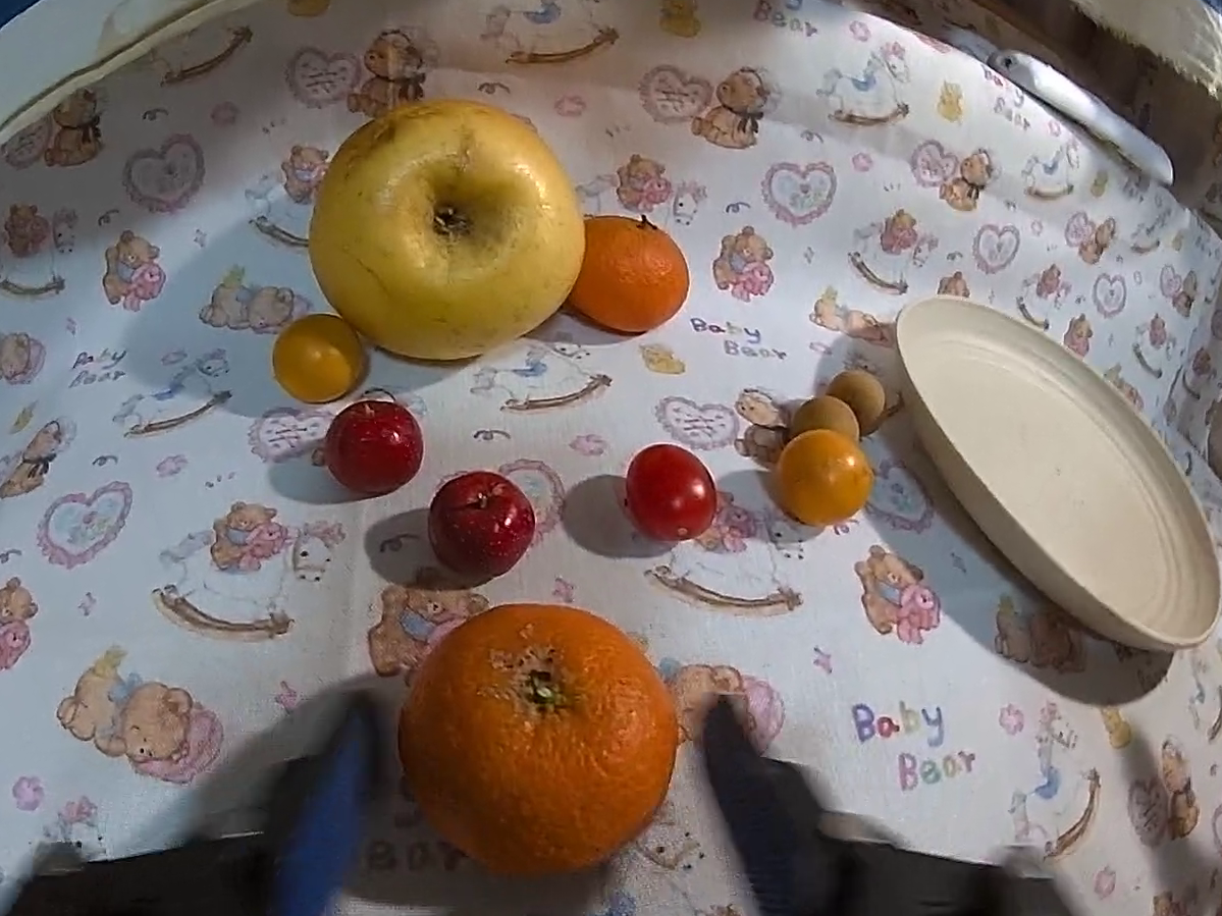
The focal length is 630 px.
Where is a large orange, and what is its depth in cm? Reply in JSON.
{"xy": [540, 732], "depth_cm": 9.3}
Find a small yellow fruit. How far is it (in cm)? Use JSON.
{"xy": [320, 359], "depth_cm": 17.6}
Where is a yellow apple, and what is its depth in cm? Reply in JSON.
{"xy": [444, 234], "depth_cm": 16.1}
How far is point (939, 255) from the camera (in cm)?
24.5
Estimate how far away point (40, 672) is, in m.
0.127
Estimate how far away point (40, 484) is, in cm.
16.6
